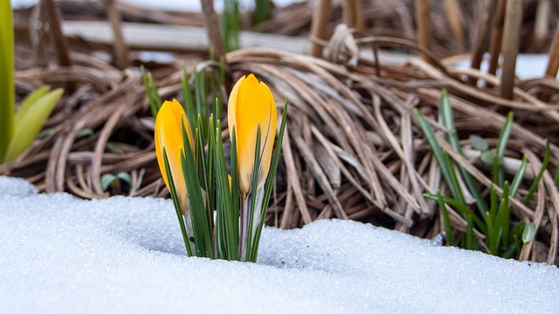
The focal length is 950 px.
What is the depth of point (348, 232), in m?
0.47
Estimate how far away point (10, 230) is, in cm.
42.7
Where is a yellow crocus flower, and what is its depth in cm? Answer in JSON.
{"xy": [246, 126], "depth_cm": 38.8}
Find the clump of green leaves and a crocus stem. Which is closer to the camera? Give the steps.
Clump of green leaves: at (489, 206), depth: about 51.8 cm
Crocus stem: at (249, 223), depth: about 40.9 cm
Compare the depths: 40.9 < 51.8
Closer to the camera: crocus stem
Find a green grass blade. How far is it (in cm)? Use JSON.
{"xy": [270, 180], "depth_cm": 41.0}
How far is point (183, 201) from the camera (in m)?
0.41
